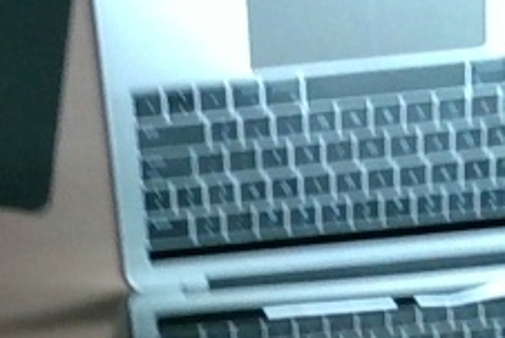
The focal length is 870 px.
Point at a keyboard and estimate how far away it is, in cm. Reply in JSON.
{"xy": [479, 144], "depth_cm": 50.4}
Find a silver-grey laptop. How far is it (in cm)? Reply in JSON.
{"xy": [369, 95], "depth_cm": 49.7}
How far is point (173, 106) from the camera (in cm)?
50.1
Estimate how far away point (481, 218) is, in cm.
51.6
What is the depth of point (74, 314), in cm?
54.1
